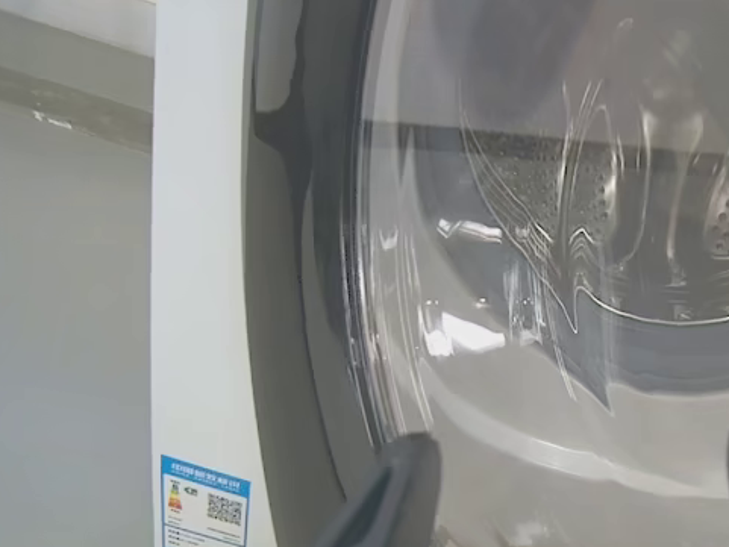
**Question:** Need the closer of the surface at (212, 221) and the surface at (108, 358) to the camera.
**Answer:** the surface at (212, 221)

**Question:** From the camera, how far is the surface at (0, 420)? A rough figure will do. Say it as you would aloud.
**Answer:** seventy-nine centimetres

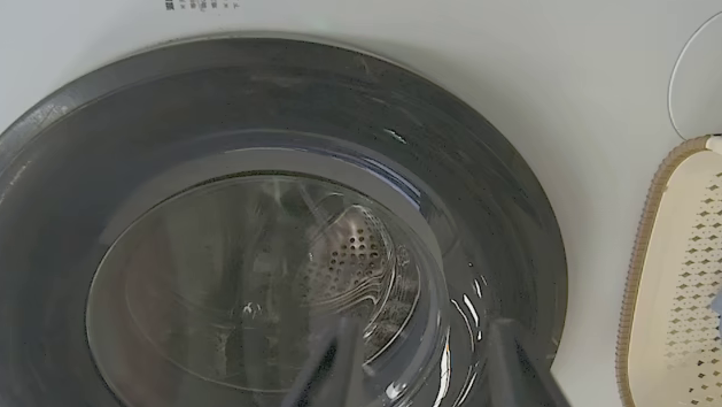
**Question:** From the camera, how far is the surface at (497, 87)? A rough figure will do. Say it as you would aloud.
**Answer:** forty centimetres

